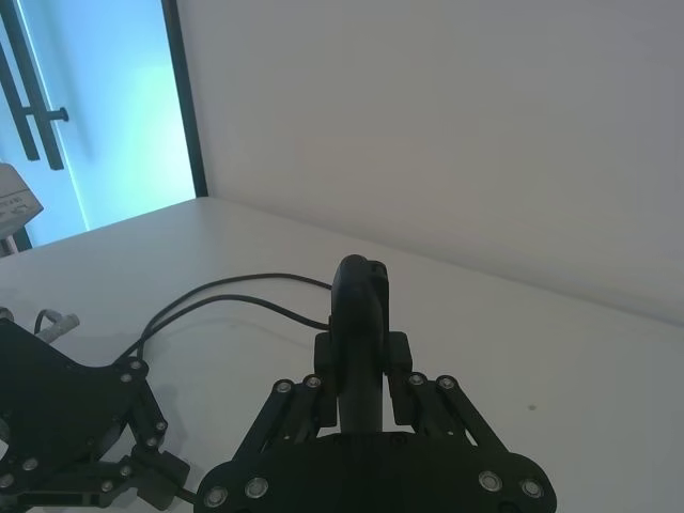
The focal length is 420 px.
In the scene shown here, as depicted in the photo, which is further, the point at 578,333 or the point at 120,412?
the point at 578,333

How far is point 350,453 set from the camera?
0.11 m

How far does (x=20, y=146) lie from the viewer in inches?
51.55

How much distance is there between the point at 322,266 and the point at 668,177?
372 millimetres

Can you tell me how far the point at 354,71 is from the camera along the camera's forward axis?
1.765 feet

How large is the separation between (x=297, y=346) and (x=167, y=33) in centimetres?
58.6

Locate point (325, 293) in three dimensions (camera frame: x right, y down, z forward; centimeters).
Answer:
(-2.1, 4.2, 47.8)

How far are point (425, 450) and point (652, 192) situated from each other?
42.3 cm

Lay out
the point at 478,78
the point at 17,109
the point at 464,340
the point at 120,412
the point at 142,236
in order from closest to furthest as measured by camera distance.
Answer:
the point at 120,412
the point at 464,340
the point at 478,78
the point at 142,236
the point at 17,109

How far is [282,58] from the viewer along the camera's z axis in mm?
593

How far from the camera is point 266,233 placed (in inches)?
24.05

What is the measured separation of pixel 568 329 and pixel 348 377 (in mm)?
345

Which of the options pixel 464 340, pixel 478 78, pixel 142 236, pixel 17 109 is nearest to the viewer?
pixel 464 340

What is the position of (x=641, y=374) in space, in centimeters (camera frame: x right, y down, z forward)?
(25.9, 10.3, 36.1)

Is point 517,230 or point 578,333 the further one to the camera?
point 517,230

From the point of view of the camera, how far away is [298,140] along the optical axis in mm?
637

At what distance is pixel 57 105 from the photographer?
1.17 m

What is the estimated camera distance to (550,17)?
0.40 m

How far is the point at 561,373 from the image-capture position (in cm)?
36.5

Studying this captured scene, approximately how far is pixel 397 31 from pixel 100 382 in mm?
462

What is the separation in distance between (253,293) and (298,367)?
0.445 ft

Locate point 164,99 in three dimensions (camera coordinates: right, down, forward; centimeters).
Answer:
(-38.3, -33.3, 88.7)

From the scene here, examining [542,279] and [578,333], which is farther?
[542,279]
